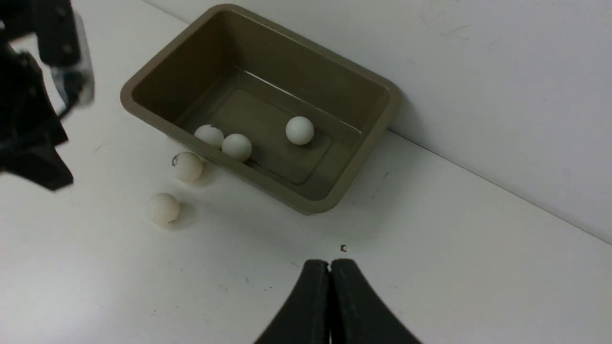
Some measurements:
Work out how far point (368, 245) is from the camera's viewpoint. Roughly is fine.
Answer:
Looks like 56 cm.
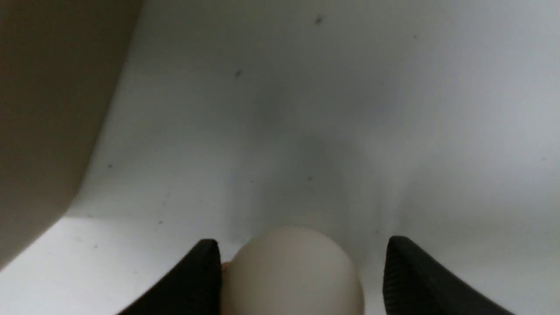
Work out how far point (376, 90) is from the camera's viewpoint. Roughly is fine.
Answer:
Looks like 12 cm.
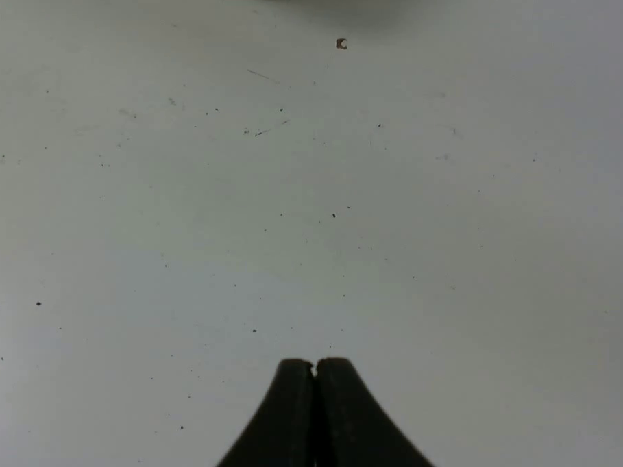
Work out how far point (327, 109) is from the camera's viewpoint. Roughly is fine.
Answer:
Looks like 42 cm.
